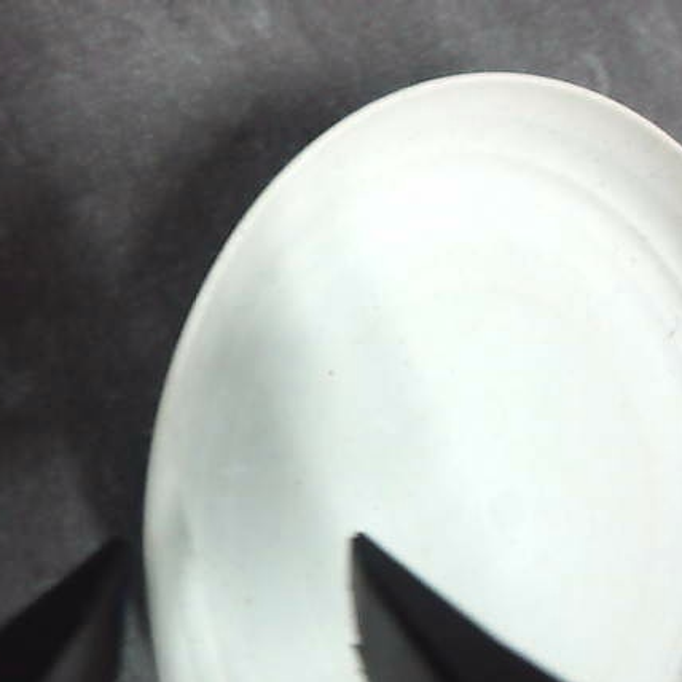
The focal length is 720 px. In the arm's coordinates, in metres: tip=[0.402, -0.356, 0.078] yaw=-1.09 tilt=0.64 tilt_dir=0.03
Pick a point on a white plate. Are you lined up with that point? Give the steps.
White plate: at (458, 349)
Where the gripper would land if lowered vertically: (197, 553)
Offset right in the picture: about 0.073 m
Offset up in the picture: about 0.052 m
Picture right, in the arm's axes = (cos(yaw), sin(yaw)) = (cos(-1.09), sin(-1.09)) = (0.462, -0.887)
Picture up, in the arm's axes = (-sin(yaw), cos(yaw)) = (0.887, 0.462)
Move = offset right * picture right + offset up * picture up = 0.073 * (0.462, -0.887) + 0.052 * (0.887, 0.462) = (0.080, -0.041) m
New position = tip + move = (0.402, -0.356) + (0.080, -0.041) = (0.482, -0.397) m
Length of the move = sqrt(0.080^2 + (-0.041)^2) = 0.090 m
Lined up (within 0.02 m)? 0.090 >= 0.02, so no
